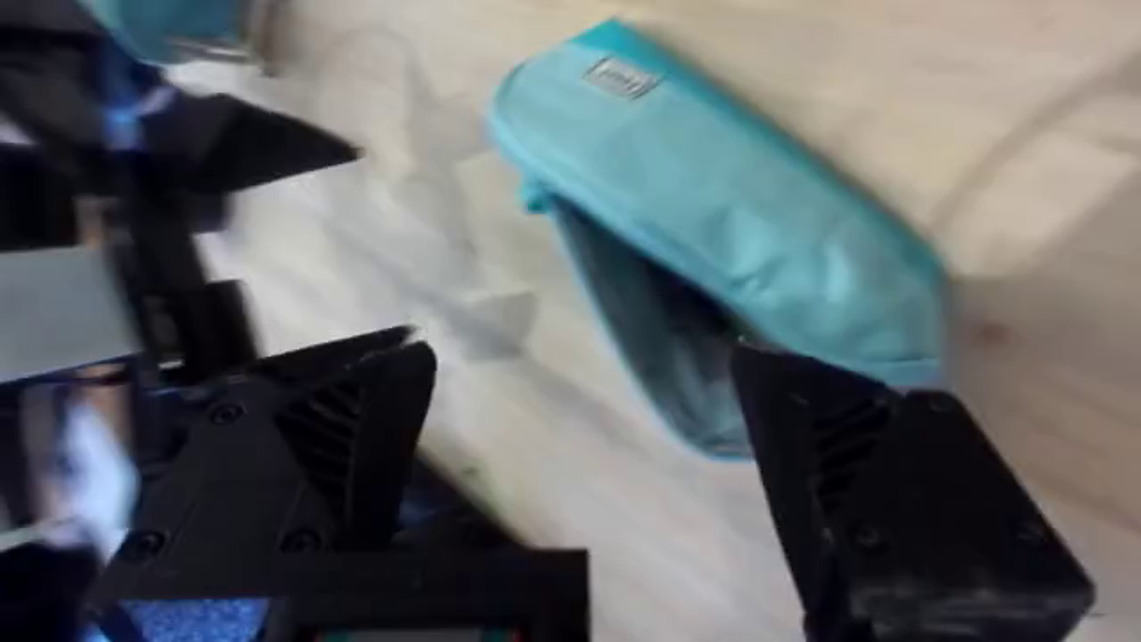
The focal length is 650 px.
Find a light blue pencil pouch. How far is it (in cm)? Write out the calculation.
Pixel: (731, 248)
Edges: (596, 306), (823, 164)
Size in pixels = √((823 − 596)² + (306 − 164)²) = 268 px
Actual size ≈ 11.3 cm
Depth = focal length × actual size ÷ size in pixels = 650 × 11.3 ÷ 268 = 27.4 cm
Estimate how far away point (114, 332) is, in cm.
30.9
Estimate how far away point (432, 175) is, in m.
0.476
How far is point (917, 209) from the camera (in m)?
0.283
